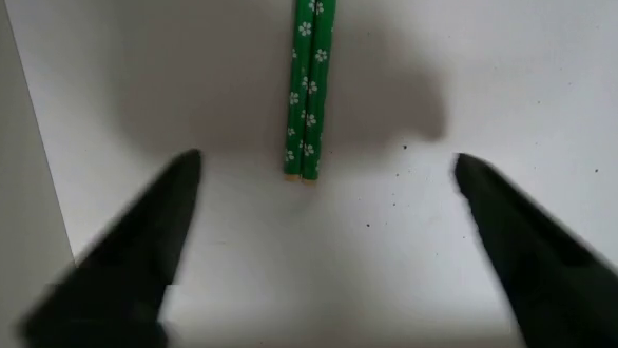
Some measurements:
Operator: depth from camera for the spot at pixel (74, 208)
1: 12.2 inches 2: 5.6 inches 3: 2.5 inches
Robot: 2
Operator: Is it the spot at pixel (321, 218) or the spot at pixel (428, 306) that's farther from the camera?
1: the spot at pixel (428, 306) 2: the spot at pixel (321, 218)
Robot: 1
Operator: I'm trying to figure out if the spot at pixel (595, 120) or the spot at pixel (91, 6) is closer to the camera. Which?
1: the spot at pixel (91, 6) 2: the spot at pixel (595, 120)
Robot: 1
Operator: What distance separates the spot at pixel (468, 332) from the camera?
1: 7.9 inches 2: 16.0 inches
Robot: 1
